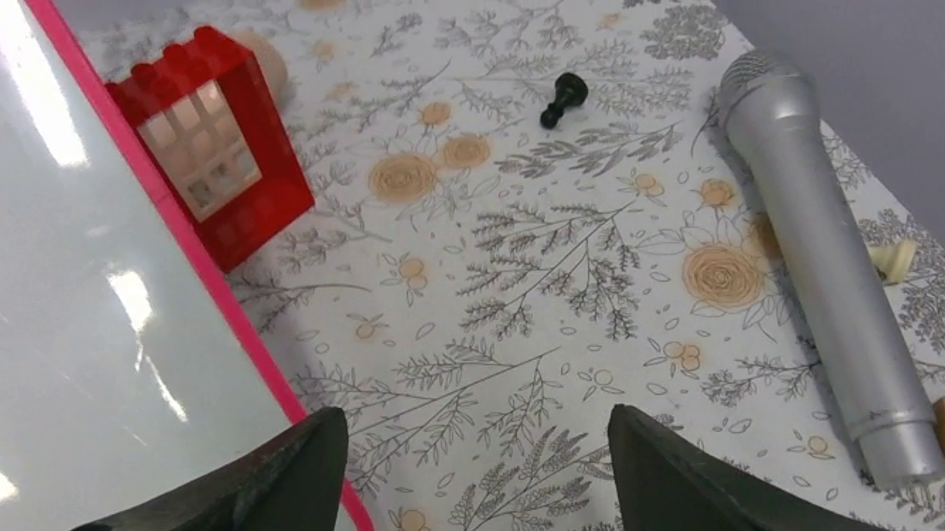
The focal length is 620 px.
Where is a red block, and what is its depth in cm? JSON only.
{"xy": [196, 99], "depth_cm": 26.8}
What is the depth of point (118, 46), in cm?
43.3
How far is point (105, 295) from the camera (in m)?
0.18
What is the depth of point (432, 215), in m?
0.34
